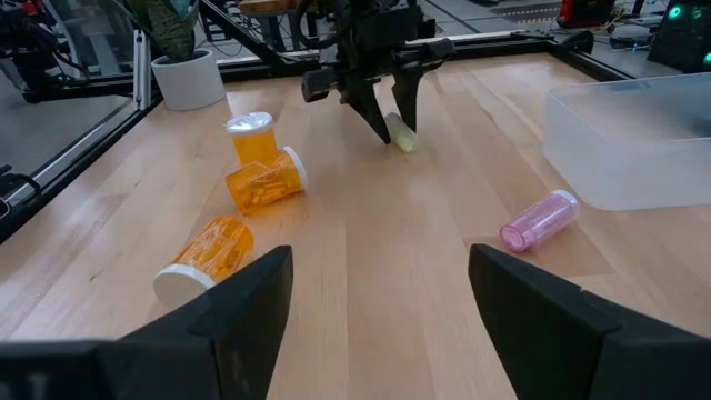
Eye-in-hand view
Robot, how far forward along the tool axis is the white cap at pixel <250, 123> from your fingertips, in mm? 251 mm
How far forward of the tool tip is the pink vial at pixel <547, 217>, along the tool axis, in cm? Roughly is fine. 16 cm
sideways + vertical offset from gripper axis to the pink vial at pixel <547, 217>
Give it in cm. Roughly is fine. Right by 14 cm, then down by 5 cm
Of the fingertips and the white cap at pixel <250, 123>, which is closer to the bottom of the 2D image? The fingertips
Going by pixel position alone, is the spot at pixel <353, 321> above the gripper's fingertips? No
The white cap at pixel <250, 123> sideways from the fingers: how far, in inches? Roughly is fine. Left by 4 in
